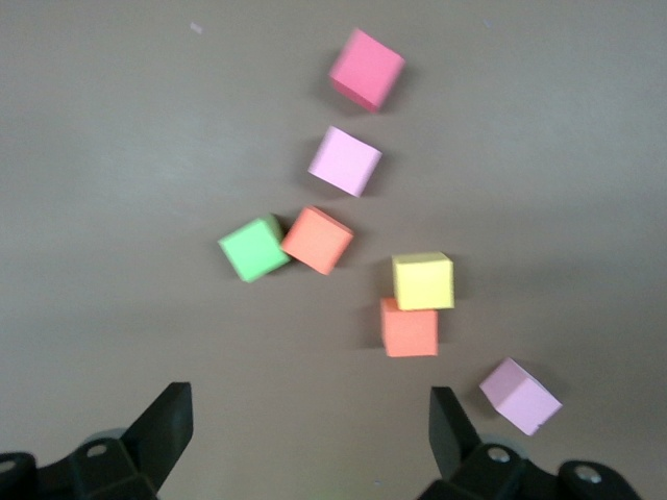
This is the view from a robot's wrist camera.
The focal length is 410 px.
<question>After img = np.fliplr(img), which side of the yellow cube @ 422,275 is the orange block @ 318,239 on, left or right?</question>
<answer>Right.</answer>
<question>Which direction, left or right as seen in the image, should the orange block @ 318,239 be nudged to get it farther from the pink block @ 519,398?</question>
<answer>Left.</answer>
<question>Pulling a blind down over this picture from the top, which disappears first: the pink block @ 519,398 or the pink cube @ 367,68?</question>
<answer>The pink cube.</answer>
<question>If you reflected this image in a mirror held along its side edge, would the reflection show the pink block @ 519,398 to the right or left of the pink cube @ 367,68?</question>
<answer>Left.</answer>
